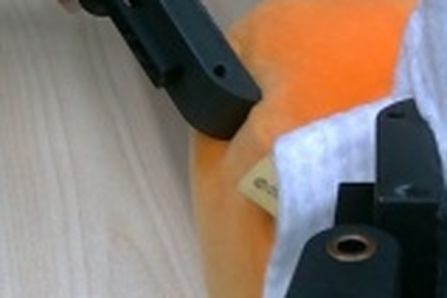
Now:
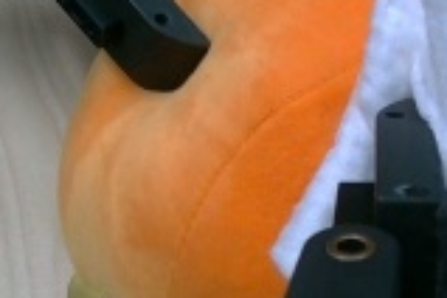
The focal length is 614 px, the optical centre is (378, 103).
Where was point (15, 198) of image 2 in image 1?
[76, 194]
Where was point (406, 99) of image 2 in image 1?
moved
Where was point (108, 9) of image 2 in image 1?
moved
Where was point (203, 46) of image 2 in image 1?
moved
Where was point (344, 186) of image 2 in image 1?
on the gripper
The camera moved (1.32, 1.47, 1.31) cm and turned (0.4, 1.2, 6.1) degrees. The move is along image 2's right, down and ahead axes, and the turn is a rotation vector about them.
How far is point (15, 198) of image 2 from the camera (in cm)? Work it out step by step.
Same point in image 1: (76, 194)
Lens distortion: small
Without the rotation = (76, 194) rotated by (-0.4, -1.2, -6.1) degrees = (71, 232)
Parallax in x = 71 - 15 = 56 px
Pixels from centre = 71 - 378 = -307 px
Depth = (focal length · move right - pixels from centre · move ahead) / parallax = (614 · 1.32 - (-307) · 1.31) / 56 = (810.48 - (-402.17)) / 56 = 1212.65 / 56 = 21.7 cm
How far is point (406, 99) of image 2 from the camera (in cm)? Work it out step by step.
Same point in image 1: it moved, so can't triangulate
Depth by eye ≈ 10.0 cm
